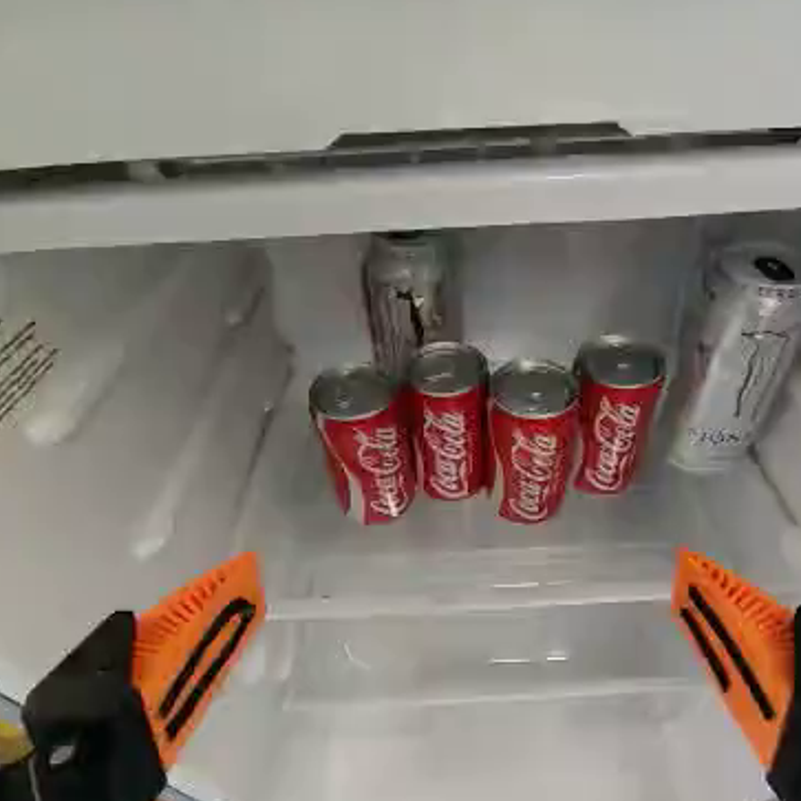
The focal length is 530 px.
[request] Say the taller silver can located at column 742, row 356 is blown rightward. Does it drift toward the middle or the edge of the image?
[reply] the edge
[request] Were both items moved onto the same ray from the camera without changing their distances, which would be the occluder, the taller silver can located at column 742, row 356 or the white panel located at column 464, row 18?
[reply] the white panel
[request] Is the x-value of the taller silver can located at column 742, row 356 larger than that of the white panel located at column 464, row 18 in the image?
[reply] yes
